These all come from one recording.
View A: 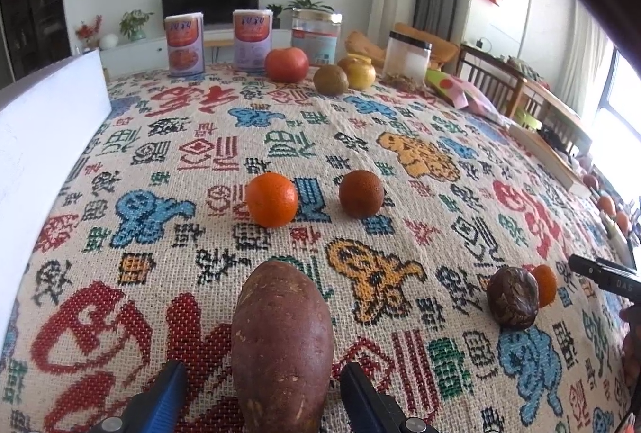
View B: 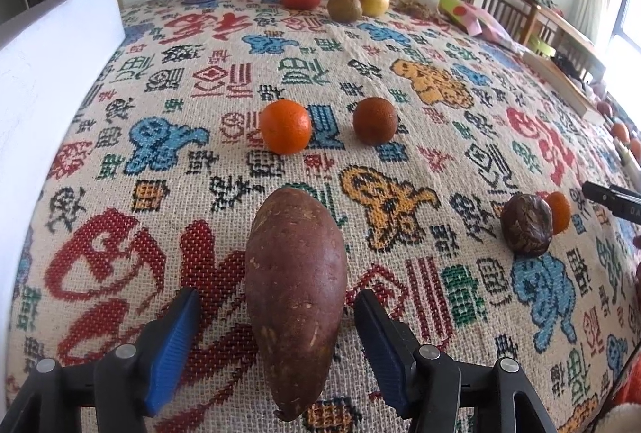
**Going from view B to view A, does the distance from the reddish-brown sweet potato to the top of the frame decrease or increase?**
increase

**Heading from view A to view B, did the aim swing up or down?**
down

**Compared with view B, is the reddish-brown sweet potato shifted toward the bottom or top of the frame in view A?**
bottom

